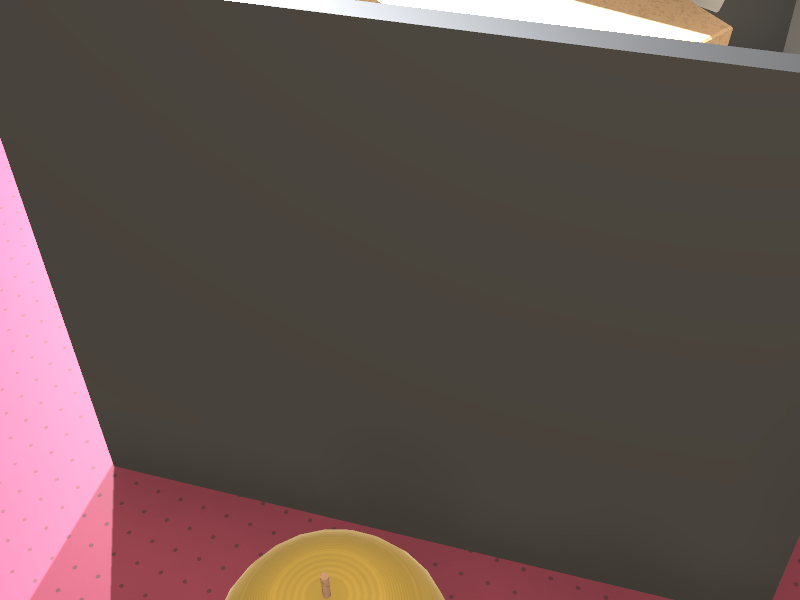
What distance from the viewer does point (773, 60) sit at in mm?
236

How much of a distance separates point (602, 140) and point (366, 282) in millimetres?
90

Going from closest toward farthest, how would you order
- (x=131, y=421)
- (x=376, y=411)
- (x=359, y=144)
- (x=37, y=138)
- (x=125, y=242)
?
(x=359, y=144) < (x=37, y=138) < (x=125, y=242) < (x=376, y=411) < (x=131, y=421)

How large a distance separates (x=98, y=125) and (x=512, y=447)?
0.548ft

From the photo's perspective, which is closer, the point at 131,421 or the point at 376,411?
the point at 376,411

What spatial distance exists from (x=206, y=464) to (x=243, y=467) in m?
0.017

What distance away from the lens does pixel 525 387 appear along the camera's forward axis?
0.328m

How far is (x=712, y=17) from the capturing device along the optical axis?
37.5 cm

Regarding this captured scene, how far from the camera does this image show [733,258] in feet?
0.890

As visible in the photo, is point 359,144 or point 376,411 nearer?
point 359,144

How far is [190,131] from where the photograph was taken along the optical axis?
29.5 centimetres

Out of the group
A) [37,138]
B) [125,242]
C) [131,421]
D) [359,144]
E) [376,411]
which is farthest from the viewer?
[131,421]

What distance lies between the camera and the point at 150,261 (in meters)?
0.338

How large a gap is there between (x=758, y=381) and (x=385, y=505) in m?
0.155

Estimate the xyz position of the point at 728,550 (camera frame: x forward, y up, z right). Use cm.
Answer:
(35.4, -8.5, 11.1)

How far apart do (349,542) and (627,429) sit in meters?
0.094

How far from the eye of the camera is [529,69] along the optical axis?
0.823 feet

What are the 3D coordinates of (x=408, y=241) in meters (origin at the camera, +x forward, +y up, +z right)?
(0.300, 0.017, 0.002)

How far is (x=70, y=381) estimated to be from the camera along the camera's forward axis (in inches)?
18.40

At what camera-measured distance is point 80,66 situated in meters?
0.291

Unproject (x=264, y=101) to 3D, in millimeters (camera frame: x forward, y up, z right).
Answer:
(281, 53, -36)

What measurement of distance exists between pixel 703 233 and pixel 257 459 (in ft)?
0.660
